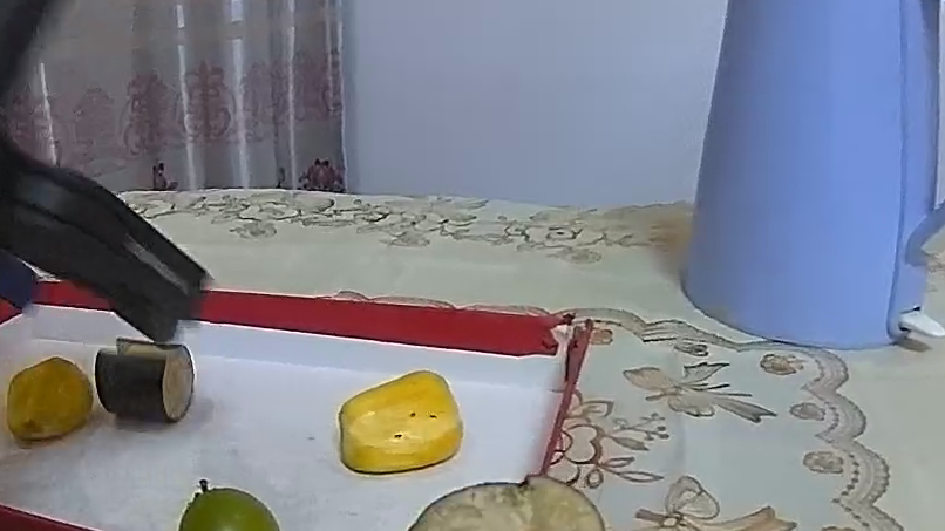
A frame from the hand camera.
In which direction, leftward or rightward from the camera, would a sideways sweep of the yellow fruit seen at (399, 424) bring it into contact with the blue electric kettle? -> rightward
If you cut the photo vertically between the blue electric kettle and the yellow fruit seen at (399, 424), would the yellow fruit seen at (399, 424) be on the right-hand piece? -> no
Is it a mistake to think the yellow fruit seen at (399, 424) is larger in real life than the blue electric kettle? -> yes
Should a claim that the yellow fruit seen at (399, 424) takes up less space than the blue electric kettle be corrected? -> no
If y counts upward from the bottom of the image, does max(y of the blue electric kettle, y of the yellow fruit seen at (399, 424)) equal the y of the blue electric kettle? -> yes
